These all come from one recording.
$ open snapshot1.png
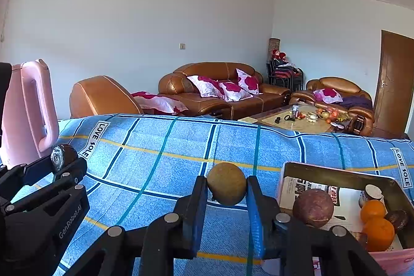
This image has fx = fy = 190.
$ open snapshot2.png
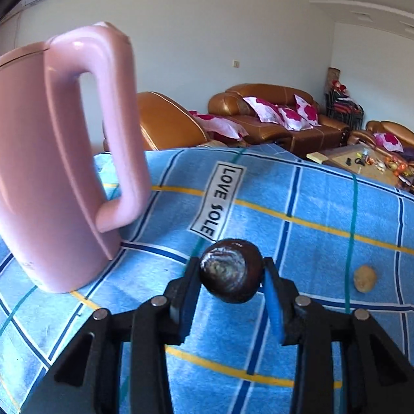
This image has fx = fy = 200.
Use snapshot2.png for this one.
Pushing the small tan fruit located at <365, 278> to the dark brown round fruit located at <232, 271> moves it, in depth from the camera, closer
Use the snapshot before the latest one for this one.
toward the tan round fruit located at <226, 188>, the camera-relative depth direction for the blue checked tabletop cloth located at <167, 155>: closer
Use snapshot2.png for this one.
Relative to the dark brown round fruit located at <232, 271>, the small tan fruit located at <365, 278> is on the right in the image.
